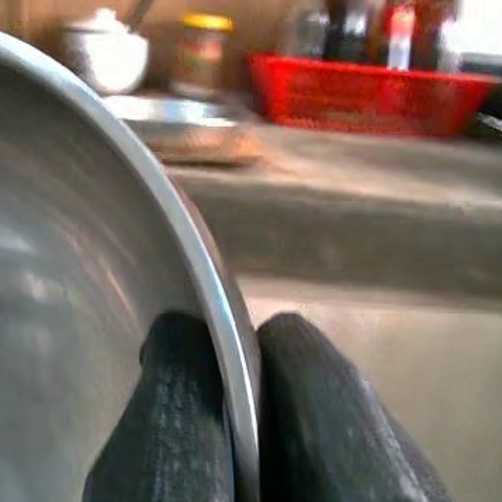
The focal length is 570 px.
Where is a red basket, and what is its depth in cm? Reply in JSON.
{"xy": [307, 93], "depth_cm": 75.3}
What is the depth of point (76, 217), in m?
0.115
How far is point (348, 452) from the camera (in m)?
0.062
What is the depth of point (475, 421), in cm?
54.9
